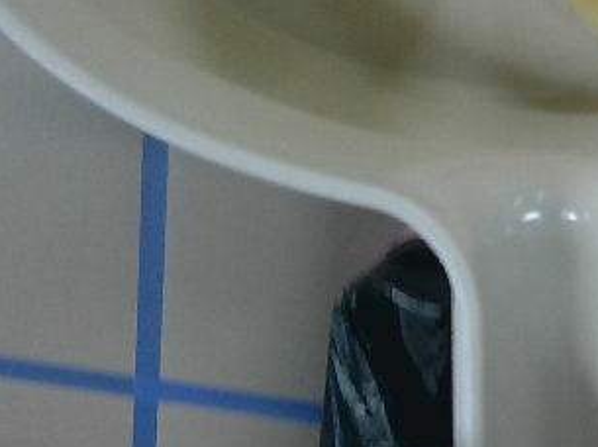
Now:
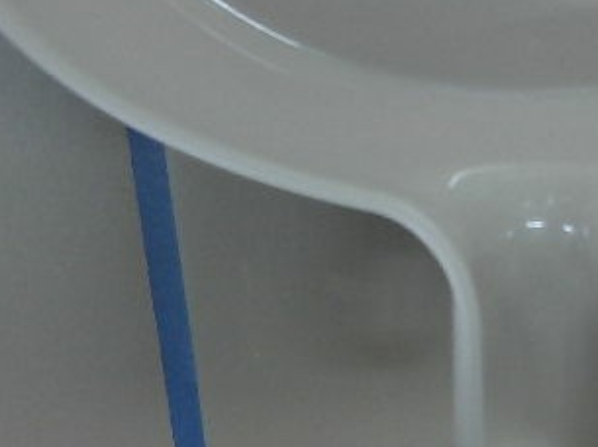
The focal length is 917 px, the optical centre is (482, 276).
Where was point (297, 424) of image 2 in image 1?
out of view
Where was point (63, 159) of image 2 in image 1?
out of view
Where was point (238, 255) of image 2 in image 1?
out of view
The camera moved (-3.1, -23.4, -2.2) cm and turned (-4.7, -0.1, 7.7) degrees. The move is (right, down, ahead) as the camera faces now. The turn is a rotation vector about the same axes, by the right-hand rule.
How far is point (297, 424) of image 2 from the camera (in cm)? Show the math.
In image 1: out of view, so can't triangulate
Depth by eye ~ 29.2 cm
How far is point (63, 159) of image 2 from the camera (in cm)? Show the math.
In image 1: out of view, so can't triangulate
Depth by eye ~ 25.8 cm
